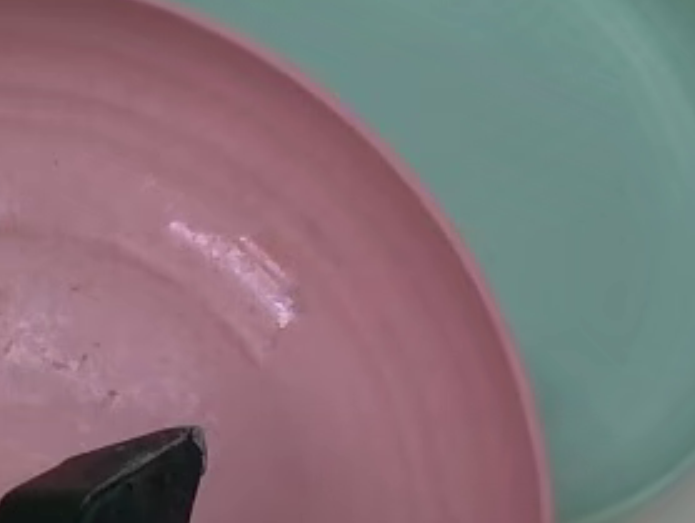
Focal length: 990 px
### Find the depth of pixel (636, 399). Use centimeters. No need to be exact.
23

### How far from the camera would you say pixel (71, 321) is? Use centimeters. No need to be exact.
20

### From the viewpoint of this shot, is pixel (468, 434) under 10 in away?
yep

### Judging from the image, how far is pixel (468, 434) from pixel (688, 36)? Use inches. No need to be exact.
6

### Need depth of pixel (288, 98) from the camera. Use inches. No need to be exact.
7

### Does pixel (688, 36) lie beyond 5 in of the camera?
yep

